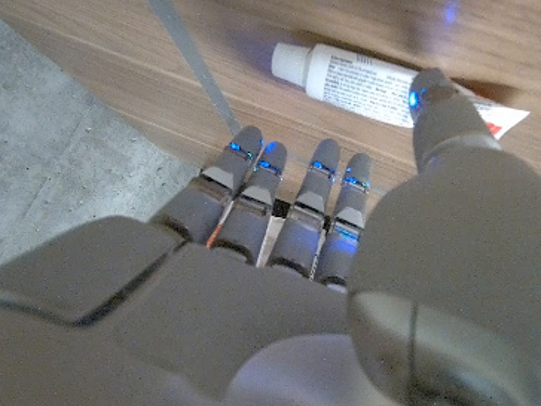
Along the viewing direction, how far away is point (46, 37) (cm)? 34.7cm.
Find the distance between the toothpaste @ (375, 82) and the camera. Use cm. 14.4cm.
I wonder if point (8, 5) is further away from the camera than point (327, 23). Yes.
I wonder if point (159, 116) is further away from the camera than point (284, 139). Yes.
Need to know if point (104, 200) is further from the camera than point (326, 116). Yes.
